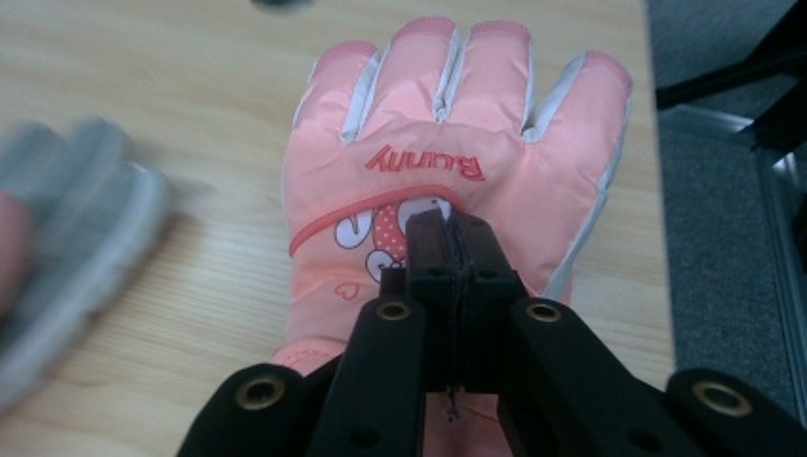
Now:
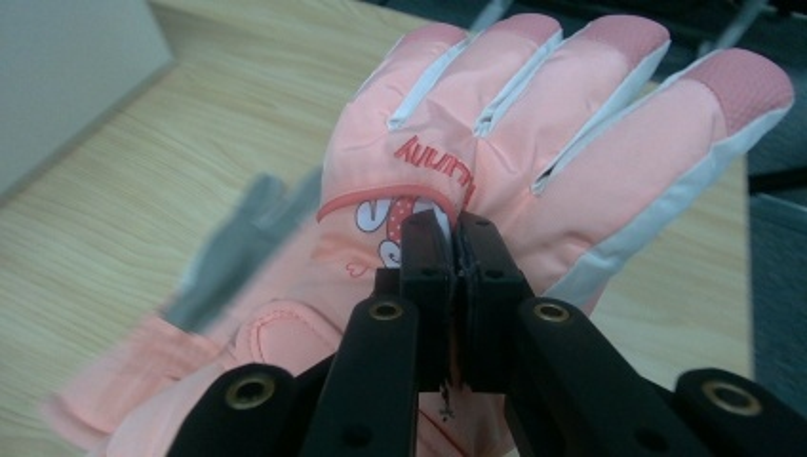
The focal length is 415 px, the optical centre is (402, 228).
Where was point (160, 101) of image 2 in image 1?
out of view
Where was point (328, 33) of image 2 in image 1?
out of view
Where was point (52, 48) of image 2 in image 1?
out of view
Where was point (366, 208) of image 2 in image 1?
moved
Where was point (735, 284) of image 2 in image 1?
[646, 209]
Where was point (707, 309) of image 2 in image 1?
[612, 249]
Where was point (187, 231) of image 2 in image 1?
out of view
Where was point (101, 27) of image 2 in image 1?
out of view
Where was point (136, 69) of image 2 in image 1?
out of view
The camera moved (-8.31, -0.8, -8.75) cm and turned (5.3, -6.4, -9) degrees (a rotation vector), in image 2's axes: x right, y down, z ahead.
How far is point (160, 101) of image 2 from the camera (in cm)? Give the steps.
Same point in image 1: out of view, so can't triangulate
Estimated depth ≈ 36.7 cm
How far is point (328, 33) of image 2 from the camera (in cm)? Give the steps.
Same point in image 1: out of view, so can't triangulate
Estimated depth ≈ 43.1 cm
